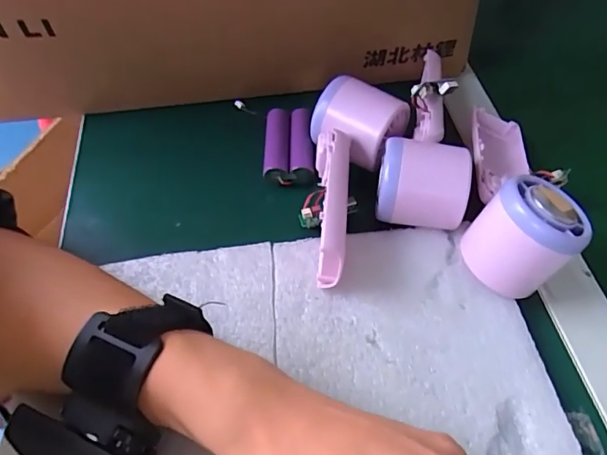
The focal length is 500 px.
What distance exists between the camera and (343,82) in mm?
352

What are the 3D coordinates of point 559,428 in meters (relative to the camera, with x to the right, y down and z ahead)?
(0.132, 0.104, 0.249)

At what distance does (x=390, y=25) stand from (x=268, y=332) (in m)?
0.321

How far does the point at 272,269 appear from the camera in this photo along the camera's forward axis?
0.310 m

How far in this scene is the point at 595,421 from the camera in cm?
26.2

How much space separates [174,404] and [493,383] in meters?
0.167

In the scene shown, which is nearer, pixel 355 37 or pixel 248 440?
pixel 248 440

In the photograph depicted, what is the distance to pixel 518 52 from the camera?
1223 mm

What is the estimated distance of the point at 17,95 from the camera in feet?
1.275

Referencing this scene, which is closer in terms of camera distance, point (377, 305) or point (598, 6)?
point (377, 305)

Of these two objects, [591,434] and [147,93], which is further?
[147,93]

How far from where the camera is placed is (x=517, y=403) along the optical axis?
0.257 meters

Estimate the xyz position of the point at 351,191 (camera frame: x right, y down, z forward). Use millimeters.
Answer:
(34, -25, 350)

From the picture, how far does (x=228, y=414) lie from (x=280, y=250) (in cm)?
14.3

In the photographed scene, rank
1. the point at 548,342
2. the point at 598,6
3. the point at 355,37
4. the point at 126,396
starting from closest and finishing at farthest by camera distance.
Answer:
1. the point at 126,396
2. the point at 548,342
3. the point at 355,37
4. the point at 598,6

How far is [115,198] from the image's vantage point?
1.174 feet

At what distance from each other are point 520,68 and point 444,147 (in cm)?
111.0

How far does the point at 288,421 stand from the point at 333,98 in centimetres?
23.3

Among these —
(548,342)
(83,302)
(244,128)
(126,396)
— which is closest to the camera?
(126,396)

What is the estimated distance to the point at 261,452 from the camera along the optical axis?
7.17 inches

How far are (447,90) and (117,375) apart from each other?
0.268 metres

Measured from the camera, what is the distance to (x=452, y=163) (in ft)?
1.049

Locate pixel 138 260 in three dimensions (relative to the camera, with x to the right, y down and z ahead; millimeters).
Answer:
(-102, 20, 319)
